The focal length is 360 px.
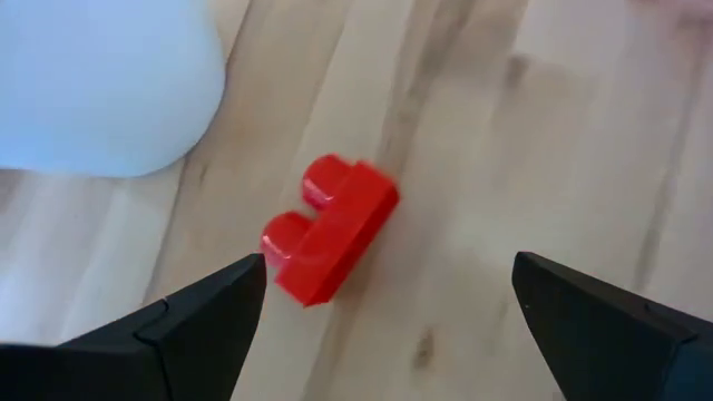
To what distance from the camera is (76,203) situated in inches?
7.71

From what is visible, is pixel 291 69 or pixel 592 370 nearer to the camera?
pixel 592 370

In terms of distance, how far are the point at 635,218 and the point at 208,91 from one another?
0.704ft

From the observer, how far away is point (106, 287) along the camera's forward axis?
7.40 inches

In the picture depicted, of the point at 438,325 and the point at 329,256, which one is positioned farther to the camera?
the point at 438,325

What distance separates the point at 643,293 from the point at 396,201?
121 millimetres

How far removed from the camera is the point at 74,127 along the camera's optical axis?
126 millimetres

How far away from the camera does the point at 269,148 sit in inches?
7.45

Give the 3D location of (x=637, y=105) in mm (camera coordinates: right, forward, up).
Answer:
(136, 174, 48)

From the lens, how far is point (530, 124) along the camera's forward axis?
7.01 inches

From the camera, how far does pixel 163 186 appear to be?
19.2 centimetres

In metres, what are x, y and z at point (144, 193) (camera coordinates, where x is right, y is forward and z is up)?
(-0.116, 0.193, 0.006)

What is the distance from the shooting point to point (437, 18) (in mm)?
190

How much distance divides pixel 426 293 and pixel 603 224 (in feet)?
0.29

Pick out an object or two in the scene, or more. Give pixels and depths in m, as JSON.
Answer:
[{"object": "small red plastic two-stud brick", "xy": [330, 227], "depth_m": 0.148}]

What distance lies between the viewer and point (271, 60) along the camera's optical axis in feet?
0.64

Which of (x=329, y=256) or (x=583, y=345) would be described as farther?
(x=329, y=256)

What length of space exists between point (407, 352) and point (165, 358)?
13.0 cm
